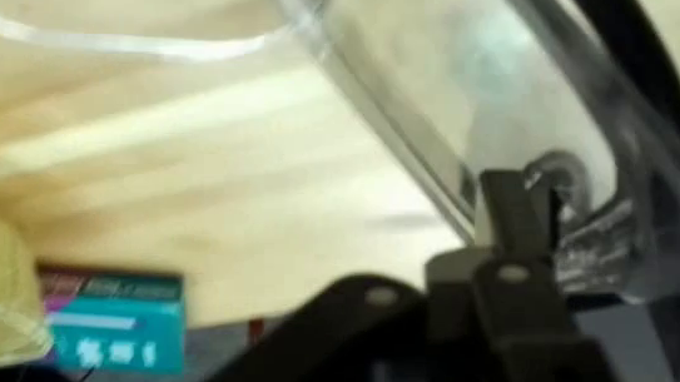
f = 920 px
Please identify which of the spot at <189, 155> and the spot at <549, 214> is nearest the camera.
The spot at <549, 214>.

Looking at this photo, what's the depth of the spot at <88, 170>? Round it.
52 cm.

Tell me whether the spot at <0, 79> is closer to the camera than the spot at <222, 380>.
Nope.

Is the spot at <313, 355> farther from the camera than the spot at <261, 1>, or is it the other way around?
The spot at <261, 1>.

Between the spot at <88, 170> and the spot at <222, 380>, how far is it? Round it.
44 cm.

